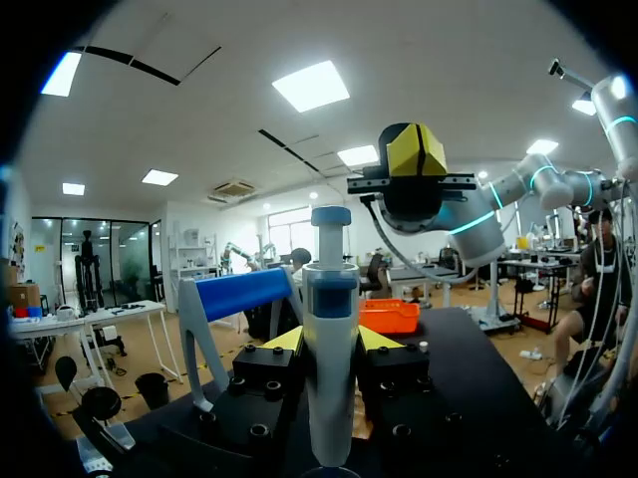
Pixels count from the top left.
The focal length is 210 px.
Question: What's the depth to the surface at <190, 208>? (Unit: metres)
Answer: 4.31 meters

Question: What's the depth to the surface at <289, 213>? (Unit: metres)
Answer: 6.26 meters

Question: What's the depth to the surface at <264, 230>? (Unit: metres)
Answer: 6.40 meters

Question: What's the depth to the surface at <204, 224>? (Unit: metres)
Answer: 4.67 meters

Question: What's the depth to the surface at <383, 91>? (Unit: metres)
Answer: 1.71 meters

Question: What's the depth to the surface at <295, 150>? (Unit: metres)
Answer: 2.96 meters

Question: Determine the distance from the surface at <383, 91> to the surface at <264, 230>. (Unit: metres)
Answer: 5.46 meters

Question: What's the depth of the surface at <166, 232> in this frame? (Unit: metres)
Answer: 3.72 meters

